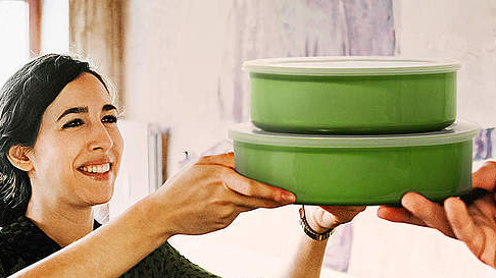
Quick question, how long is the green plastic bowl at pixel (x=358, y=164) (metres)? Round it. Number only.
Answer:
0.19
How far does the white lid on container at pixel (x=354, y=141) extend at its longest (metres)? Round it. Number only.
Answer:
0.20
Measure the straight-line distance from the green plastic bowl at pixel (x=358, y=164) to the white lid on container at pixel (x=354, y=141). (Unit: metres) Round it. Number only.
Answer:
0.02
